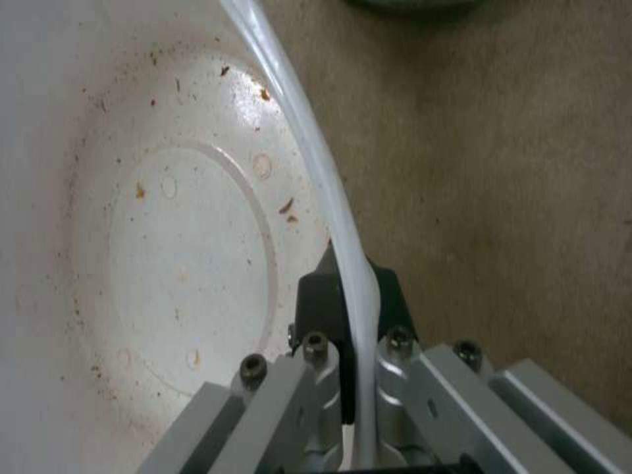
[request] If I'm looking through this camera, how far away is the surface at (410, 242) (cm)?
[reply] 68.9 cm
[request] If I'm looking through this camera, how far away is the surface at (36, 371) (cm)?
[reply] 18.7 cm
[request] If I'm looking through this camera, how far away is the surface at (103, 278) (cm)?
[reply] 20.1 cm
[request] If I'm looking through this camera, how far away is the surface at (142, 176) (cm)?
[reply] 18.9 cm
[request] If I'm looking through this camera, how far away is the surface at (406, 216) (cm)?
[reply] 69.0 cm
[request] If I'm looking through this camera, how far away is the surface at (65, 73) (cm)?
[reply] 16.6 cm
